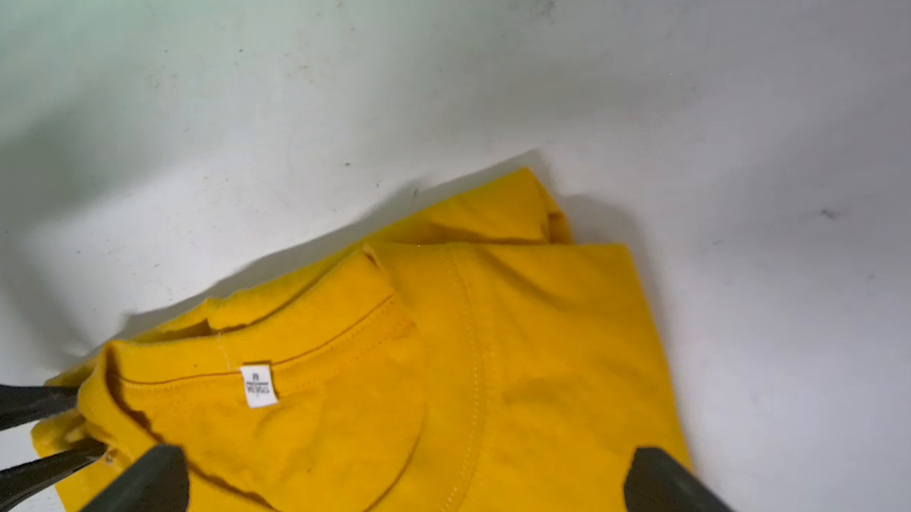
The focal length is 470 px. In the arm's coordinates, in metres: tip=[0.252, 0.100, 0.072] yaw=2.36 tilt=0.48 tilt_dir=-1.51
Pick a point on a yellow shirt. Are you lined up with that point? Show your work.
Yellow shirt: at (520, 368)
Spot straight below the gripper: (464, 346)
Error right in the picture ≈ 0.017 m
Error up in the picture ≈ -0.004 m
Picture right, in the arm's axes = (cos(yaw), sin(yaw)) = (cos(2.36), sin(2.36)) = (-0.710, 0.704)
Picture up, in the arm's axes = (-sin(yaw), cos(yaw)) = (-0.704, -0.710)
Move = error right · picture right + error up · picture up = 0.017 · (-0.710, 0.704) + (-0.004) · (-0.704, -0.710) = (-0.009, 0.015) m
Goal = tip + move = (0.252, 0.100) + (-0.009, 0.015) = (0.243, 0.115) m
Length of the move = √((-0.009)² + 0.015²) = 0.017 m
Lined up (within 0.02 m)? 0.017 < 0.02, so yes
